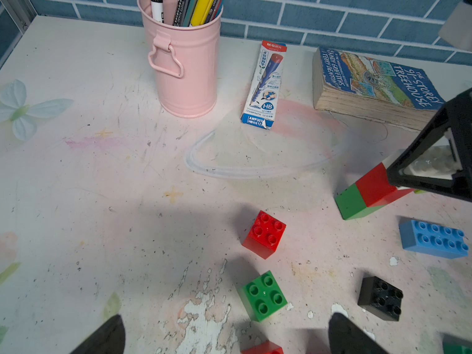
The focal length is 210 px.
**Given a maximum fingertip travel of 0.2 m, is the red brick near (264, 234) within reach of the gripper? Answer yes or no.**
Yes.

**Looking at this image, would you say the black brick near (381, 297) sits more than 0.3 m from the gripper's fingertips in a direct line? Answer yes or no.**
No.

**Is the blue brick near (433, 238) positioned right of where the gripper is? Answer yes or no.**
Yes.

